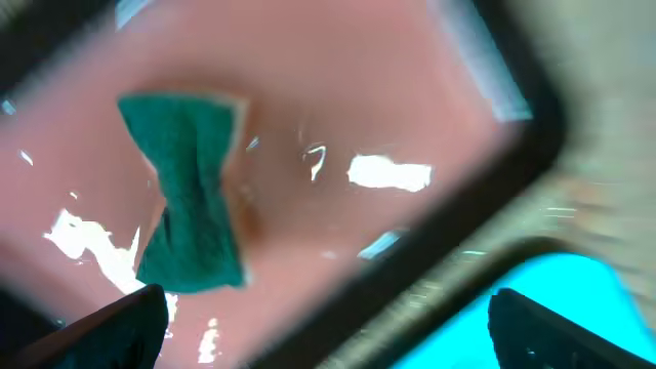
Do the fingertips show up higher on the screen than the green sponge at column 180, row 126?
no
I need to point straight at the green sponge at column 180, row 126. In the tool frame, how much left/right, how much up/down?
2.4 in left; 1.3 in up
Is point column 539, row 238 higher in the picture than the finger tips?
yes
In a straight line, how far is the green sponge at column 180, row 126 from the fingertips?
3.7 in
